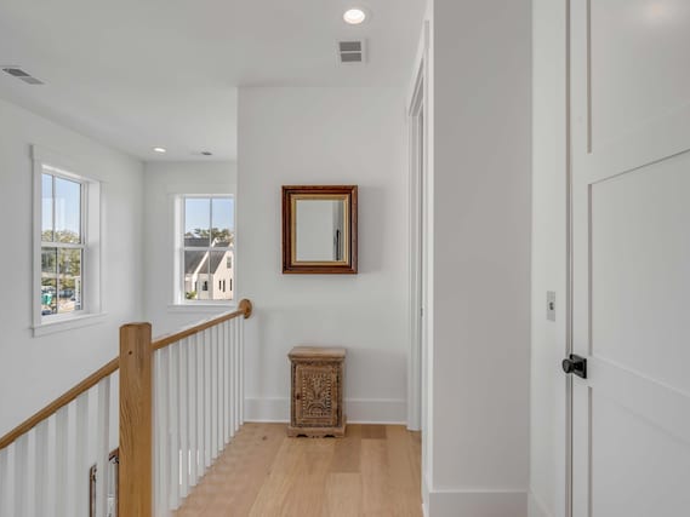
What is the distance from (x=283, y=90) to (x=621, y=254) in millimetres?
2655

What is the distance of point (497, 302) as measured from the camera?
1.80m

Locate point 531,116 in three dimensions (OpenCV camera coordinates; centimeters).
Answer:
(79, -60, 177)

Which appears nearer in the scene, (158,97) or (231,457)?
(231,457)

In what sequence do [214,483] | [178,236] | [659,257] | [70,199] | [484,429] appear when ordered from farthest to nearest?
[178,236] > [70,199] > [214,483] > [484,429] > [659,257]

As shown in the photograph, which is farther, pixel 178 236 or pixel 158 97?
pixel 178 236

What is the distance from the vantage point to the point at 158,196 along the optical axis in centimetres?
551

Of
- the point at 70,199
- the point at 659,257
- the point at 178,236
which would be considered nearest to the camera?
the point at 659,257

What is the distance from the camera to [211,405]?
2.46 meters

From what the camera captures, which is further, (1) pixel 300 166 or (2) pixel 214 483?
(1) pixel 300 166

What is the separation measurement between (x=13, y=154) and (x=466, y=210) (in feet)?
12.1

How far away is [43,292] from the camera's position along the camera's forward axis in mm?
4079

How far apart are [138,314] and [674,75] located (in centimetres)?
569

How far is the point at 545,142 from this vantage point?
1.64m

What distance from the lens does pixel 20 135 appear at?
3598 millimetres

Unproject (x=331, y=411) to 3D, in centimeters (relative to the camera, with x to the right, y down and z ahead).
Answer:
(-9, 103, 290)

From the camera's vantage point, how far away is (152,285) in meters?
5.47

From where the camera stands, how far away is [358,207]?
314 cm

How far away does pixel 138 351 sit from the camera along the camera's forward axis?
5.15 feet

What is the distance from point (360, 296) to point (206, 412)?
1.30 metres

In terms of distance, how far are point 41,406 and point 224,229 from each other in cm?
267

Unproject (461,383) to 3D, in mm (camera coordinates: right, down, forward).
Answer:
(494, 529, 1791)

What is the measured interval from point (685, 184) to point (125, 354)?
173cm
